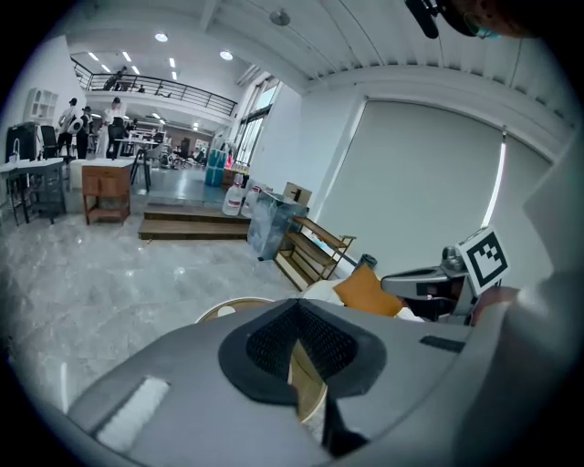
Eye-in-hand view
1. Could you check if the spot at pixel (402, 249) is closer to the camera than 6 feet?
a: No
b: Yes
b
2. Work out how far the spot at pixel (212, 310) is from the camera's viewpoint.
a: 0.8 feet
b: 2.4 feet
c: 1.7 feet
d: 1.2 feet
c
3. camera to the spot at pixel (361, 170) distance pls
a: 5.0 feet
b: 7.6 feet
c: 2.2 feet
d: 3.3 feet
a
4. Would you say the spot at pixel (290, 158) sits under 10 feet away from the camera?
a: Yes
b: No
a
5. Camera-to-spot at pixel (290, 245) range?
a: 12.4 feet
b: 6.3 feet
b
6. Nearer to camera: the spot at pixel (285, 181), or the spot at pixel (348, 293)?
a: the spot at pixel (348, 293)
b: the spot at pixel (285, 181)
a
